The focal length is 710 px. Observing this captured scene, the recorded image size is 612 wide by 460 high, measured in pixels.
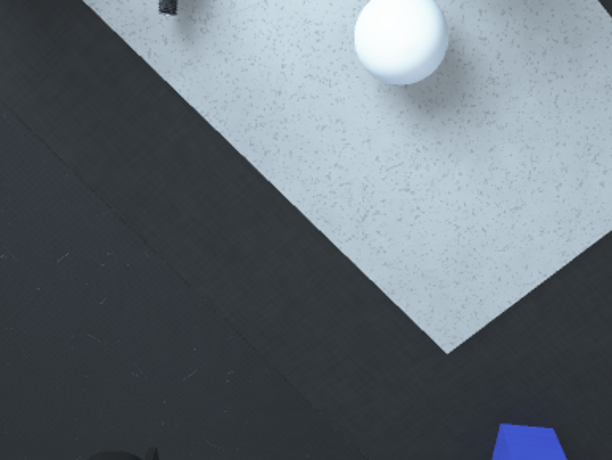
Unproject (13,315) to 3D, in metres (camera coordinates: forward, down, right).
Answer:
(1.321, 0.155, -0.532)

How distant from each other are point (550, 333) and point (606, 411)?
0.088 metres

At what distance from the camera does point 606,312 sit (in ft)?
1.742

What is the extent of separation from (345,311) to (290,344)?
0.051 metres

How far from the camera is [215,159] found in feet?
1.610

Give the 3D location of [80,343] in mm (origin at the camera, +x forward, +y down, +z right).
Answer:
(1341, 207, -416)

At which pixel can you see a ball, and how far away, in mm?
(401, 37), 396 mm

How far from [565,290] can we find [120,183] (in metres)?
0.331

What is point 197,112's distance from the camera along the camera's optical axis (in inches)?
18.79

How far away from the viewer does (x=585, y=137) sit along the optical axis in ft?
1.554

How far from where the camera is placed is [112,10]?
44.9 centimetres

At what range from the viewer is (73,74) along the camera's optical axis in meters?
0.469

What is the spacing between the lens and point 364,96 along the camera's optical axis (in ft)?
1.531

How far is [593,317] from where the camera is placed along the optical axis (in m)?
0.533
